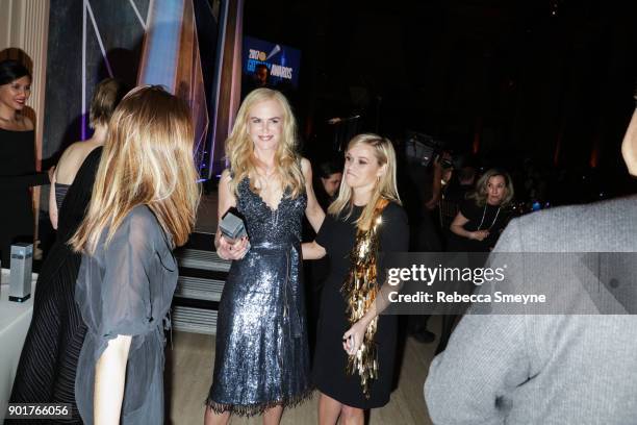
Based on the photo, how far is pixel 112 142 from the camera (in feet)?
4.24

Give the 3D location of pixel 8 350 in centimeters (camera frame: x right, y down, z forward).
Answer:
(-115, 51, 172)

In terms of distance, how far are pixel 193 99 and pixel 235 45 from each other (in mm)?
1981

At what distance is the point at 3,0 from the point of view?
10.1 ft

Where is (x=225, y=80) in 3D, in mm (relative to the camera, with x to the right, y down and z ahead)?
(-1601, -2263, 7977)

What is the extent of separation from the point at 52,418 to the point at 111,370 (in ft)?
1.46

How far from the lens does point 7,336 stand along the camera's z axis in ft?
5.56

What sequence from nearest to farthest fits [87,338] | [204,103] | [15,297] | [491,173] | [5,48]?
[87,338]
[15,297]
[5,48]
[491,173]
[204,103]

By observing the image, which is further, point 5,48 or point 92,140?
point 5,48

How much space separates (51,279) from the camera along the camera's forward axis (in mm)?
1449

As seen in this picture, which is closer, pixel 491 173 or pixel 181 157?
pixel 181 157

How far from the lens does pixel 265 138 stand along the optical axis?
7.29ft

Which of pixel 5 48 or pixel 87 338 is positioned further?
pixel 5 48

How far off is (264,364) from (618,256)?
68.3 inches

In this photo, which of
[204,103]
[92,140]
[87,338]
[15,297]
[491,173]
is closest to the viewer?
[87,338]

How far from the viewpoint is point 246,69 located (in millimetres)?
10047

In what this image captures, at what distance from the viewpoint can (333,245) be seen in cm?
220

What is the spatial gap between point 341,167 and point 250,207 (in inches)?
62.1

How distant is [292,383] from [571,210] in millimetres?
1753

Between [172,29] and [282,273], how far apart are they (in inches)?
164

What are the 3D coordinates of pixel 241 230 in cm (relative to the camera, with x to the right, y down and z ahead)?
(-30, 7, 180)

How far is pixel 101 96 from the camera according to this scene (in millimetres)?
2590

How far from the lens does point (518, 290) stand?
0.72 metres
